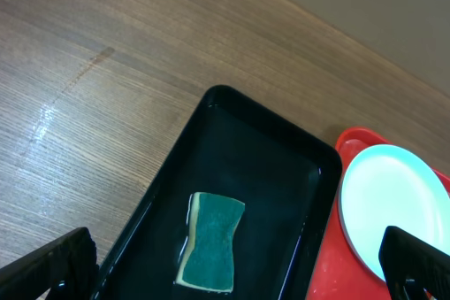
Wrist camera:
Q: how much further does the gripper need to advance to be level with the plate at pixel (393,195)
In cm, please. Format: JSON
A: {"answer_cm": 25.5}
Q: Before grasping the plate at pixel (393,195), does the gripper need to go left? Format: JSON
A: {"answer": false}
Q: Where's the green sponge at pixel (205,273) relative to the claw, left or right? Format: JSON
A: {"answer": "left"}
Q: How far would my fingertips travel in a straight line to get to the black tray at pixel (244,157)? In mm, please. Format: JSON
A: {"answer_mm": 256}
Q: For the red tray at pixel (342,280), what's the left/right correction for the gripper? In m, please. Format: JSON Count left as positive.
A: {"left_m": -0.124}
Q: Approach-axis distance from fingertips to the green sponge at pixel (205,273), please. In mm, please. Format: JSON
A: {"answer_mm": 116}
